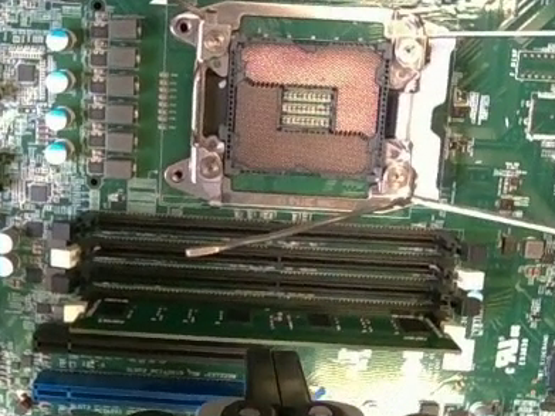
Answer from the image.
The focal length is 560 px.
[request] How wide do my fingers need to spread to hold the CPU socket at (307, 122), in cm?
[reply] About 8.7cm
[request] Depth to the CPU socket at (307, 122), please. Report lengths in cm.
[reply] About 21.2cm
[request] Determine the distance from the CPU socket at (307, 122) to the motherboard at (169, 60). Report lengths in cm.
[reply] About 5.7cm
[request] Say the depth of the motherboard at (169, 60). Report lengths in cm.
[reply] About 21.0cm
